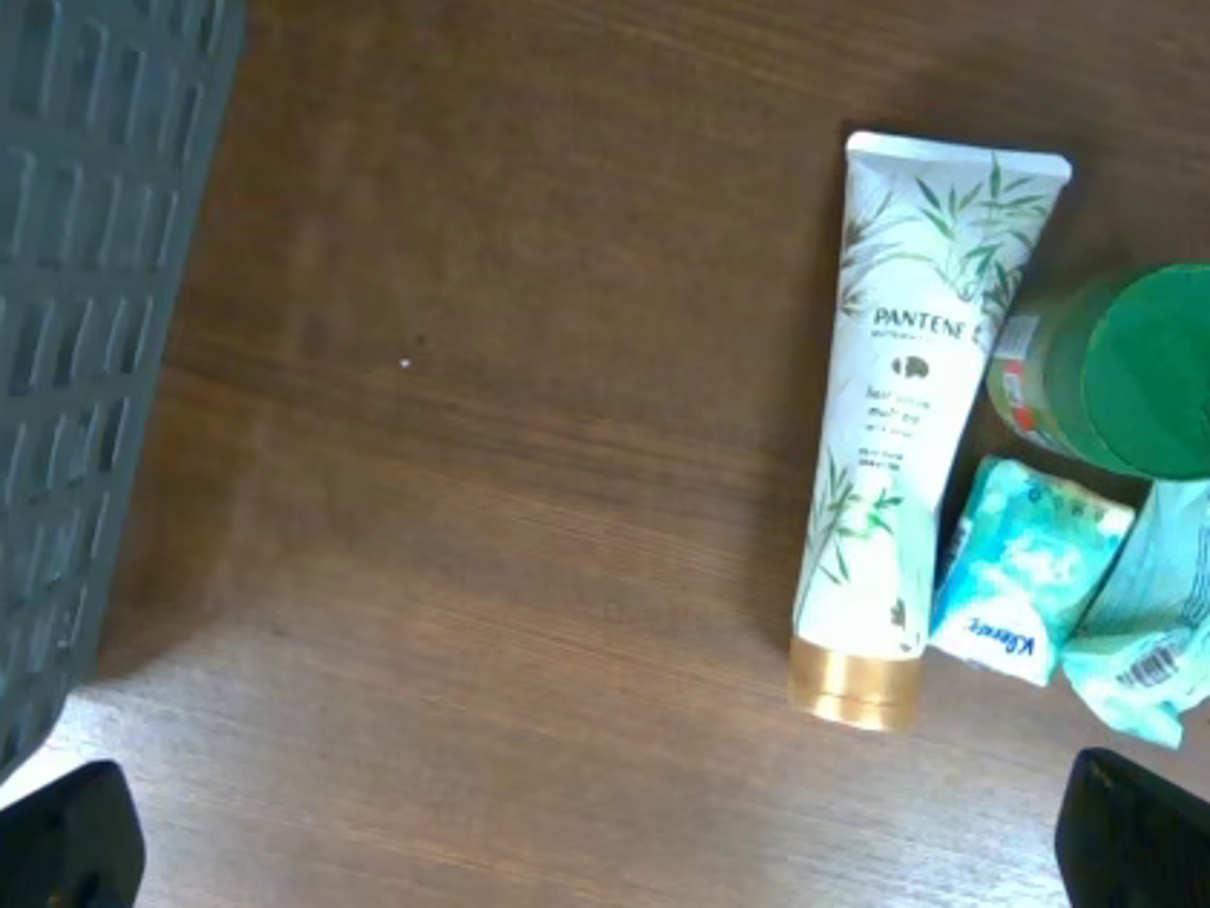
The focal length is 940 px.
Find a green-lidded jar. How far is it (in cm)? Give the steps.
Location: (1151, 366)
Edge pixels: (1146, 274), (1146, 475)
Span in the image = 475 − 274 = 201 px
Physical span ≈ 6.0 cm
Depth = focal length × physical span ÷ span in the image = 940 × 6.0 ÷ 201 = 28.1 cm
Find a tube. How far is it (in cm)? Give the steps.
Location: (952, 202)
Edge pixels: (888, 728), (959, 149)
Span in the image = √((959 − 888)² + (728 − 149)²) = 583 px
Physical span ≈ 21.0 cm
Depth = focal length × physical span ÷ span in the image = 940 × 21.0 ÷ 583 = 33.9 cm
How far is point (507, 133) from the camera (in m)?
0.355
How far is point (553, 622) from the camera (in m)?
0.383
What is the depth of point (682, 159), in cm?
35.3
